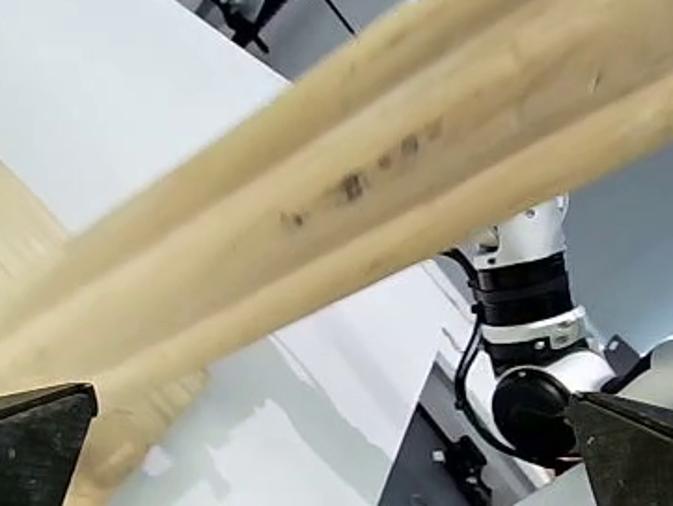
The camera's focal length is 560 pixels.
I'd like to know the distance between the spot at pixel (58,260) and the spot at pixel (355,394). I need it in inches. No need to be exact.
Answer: 13
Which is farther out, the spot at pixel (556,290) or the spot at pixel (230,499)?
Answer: spot at pixel (556,290)
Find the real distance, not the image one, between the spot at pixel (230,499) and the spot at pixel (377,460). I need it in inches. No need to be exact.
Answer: 7
